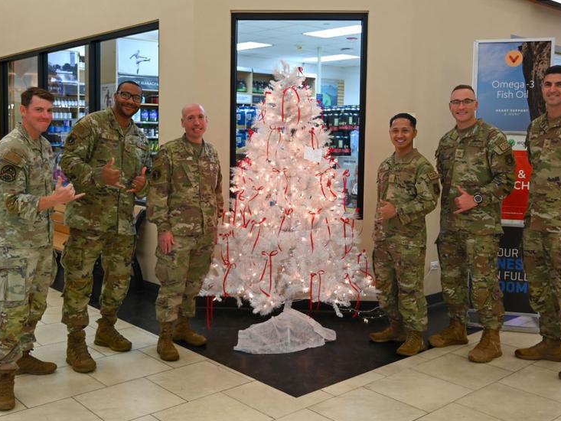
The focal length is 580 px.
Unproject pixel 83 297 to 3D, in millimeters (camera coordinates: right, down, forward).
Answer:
(-1282, 567, 3804)

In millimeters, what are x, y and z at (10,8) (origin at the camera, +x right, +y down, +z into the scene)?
(-3880, -2909, 8408)

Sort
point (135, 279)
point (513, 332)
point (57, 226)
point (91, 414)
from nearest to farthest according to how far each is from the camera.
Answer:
point (91, 414), point (513, 332), point (135, 279), point (57, 226)

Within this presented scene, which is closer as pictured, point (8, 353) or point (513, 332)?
point (8, 353)

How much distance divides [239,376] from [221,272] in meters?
1.19

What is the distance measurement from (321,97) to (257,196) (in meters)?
1.80

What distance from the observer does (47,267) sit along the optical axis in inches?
133

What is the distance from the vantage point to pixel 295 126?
455 cm

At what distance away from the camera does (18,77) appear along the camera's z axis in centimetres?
882

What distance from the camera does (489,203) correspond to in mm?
3915

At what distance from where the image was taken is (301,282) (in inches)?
174

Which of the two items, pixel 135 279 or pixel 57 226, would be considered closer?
pixel 135 279

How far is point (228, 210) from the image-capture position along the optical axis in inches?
201

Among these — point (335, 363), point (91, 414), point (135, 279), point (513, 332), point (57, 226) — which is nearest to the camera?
point (91, 414)

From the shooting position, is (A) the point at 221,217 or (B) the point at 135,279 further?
(B) the point at 135,279

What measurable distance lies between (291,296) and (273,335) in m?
0.35

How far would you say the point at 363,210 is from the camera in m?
5.15

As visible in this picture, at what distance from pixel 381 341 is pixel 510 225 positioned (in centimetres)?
145

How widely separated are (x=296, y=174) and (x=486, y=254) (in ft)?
5.02

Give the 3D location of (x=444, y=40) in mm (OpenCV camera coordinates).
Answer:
(1480, -1539, 5186)

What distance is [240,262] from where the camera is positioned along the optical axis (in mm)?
4545

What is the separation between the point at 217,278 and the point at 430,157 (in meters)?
2.20

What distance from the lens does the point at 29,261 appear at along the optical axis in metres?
3.18
